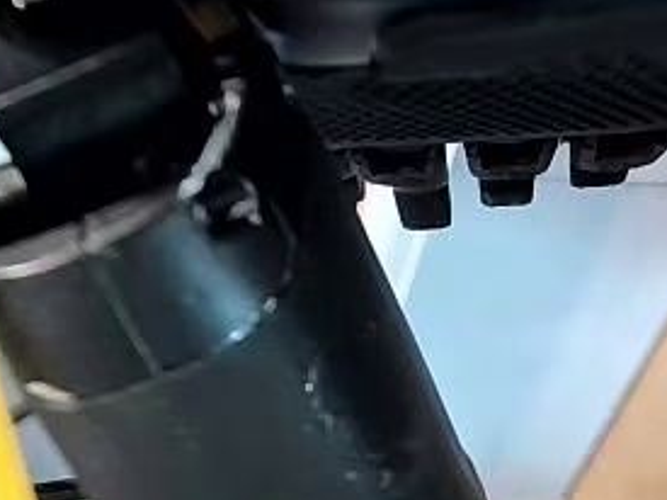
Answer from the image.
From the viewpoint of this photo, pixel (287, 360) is 61 millimetres away.
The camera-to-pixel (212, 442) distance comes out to 61 millimetres.
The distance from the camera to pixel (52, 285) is 57 millimetres.
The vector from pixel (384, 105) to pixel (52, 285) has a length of 35 millimetres.
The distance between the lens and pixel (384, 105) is 74 millimetres.
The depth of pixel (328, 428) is 63 millimetres.
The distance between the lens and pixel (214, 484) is 62 millimetres.
